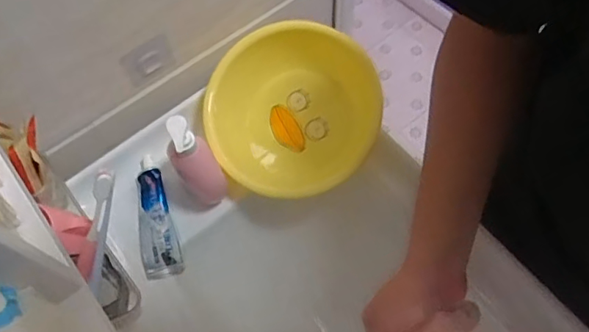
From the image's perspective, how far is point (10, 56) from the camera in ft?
1.786

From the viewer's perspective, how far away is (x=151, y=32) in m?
0.645

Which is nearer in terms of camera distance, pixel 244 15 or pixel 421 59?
pixel 244 15

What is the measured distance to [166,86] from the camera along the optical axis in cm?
73.8

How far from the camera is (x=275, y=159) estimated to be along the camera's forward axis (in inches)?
28.57

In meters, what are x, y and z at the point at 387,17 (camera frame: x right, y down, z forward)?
(0.308, -0.491, 1.744)

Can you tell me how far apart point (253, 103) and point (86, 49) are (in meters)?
0.226

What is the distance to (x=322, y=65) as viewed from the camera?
0.741 meters

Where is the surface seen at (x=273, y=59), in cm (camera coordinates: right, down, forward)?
(-2.8, -14.4, 71.2)

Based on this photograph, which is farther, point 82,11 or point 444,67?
point 82,11

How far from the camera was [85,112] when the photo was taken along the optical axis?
0.681 meters

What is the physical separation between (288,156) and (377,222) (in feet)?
0.660

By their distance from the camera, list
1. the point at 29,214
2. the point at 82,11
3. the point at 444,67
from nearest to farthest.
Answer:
the point at 29,214, the point at 444,67, the point at 82,11

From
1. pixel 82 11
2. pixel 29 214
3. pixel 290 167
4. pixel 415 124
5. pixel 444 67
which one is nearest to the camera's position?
pixel 29 214

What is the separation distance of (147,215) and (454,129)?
0.409 metres

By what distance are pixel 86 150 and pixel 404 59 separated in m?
1.165

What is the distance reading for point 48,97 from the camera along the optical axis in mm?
617

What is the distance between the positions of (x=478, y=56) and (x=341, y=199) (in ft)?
1.193

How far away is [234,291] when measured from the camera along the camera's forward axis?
74.8 centimetres

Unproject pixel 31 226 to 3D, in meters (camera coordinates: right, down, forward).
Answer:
(-0.166, 0.038, 0.331)

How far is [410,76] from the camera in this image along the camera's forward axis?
1638 mm

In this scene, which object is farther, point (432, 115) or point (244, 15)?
point (244, 15)

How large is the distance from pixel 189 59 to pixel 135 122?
0.393 feet
